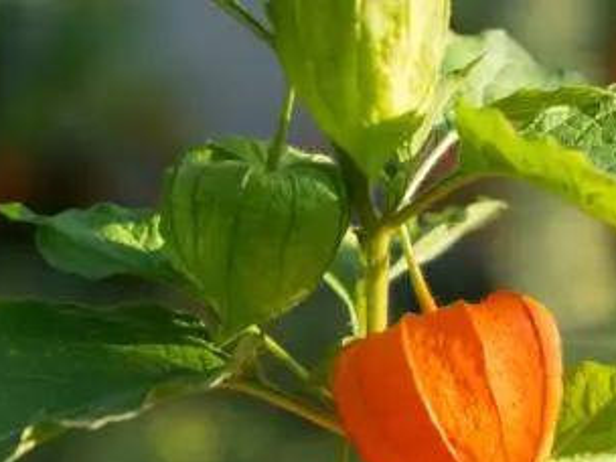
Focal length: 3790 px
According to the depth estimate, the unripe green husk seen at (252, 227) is 30.1 inches from the camera.
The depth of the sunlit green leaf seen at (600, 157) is 30.0 inches.
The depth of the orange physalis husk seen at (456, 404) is 31.1 inches.
